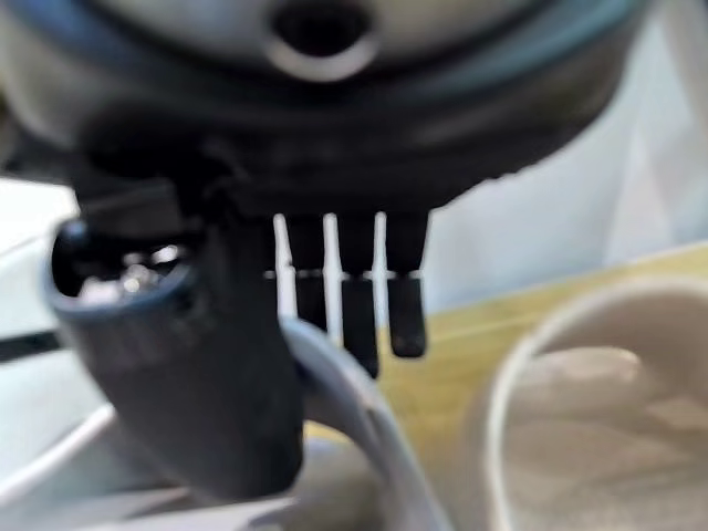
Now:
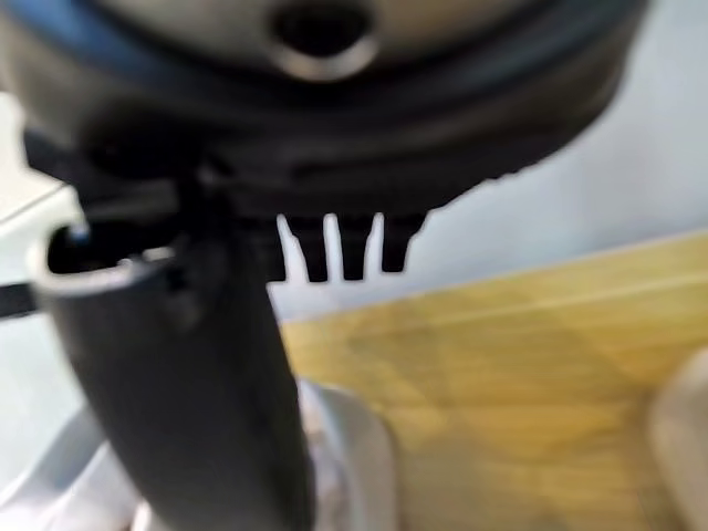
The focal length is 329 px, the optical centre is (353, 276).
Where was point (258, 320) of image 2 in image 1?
on the gripper
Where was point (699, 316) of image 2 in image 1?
[505, 322]
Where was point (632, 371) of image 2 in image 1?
[472, 360]
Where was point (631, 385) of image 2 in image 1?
[473, 370]
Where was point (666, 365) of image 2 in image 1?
[490, 355]
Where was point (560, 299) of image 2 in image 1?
[428, 314]
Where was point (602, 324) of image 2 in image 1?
[453, 330]
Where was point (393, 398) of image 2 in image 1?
hidden
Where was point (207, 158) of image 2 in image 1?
on the gripper
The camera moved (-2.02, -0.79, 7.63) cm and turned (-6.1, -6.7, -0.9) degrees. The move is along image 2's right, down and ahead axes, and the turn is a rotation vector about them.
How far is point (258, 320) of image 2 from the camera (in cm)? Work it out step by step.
Match in image 1: it moves with the camera, so can't triangulate
Depth ≈ 6.8 cm
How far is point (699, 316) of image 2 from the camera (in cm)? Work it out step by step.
Match in image 1: (505, 322)
Lens distortion: small
Corrected for the turn = (505, 322) rotated by (6.1, 6.7, 0.9) degrees = (552, 291)
Parallax in x = 552 - 699 = -147 px
Pixels from centre = 552 - 353 = 199 px
Depth = (focal length × move right - pixels from centre × move ahead) / parallax = (329 × (-2.02) - 199 × 7.63) / (-147) = (-664.58 - 1518.37) / (-147) = -2182.95 / (-147) = 14.8 cm
